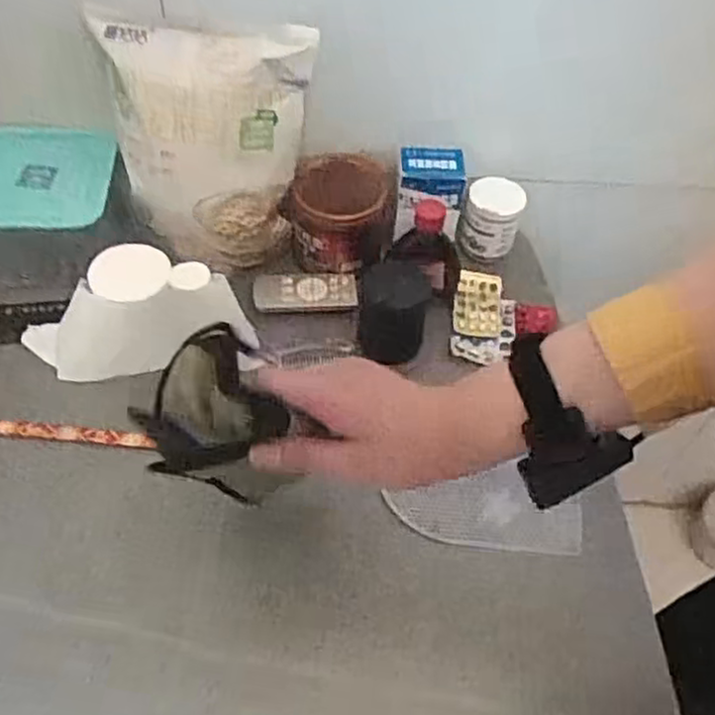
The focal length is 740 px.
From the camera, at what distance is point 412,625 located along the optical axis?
0.612 m

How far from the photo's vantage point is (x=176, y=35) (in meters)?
0.658

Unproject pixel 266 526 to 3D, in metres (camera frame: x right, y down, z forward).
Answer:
(-0.079, 0.147, 0.640)

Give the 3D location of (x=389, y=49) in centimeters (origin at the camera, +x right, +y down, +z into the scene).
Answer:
(3.4, -33.0, 78.8)

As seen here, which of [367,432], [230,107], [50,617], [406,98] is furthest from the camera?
[406,98]

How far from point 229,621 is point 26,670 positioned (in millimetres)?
158

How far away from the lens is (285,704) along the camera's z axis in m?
0.584

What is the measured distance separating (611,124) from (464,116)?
0.169 metres

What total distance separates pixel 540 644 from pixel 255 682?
0.232 m

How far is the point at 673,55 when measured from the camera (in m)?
0.772

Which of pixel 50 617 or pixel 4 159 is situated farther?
pixel 4 159

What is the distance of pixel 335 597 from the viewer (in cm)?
62.1

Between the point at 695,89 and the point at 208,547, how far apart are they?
0.702 m

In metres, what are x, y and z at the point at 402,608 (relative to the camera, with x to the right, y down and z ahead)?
(0.038, 0.211, 0.619)

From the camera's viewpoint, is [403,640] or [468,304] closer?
[403,640]

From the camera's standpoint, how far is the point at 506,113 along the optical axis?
84.4 cm

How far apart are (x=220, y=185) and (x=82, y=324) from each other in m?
0.188

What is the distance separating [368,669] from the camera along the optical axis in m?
0.592

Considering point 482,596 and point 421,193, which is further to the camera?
point 421,193

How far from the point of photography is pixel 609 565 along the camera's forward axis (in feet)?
2.036

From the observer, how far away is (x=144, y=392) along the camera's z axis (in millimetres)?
715

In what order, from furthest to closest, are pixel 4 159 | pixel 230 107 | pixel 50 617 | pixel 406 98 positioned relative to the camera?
pixel 406 98, pixel 4 159, pixel 230 107, pixel 50 617

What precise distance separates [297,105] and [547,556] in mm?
465
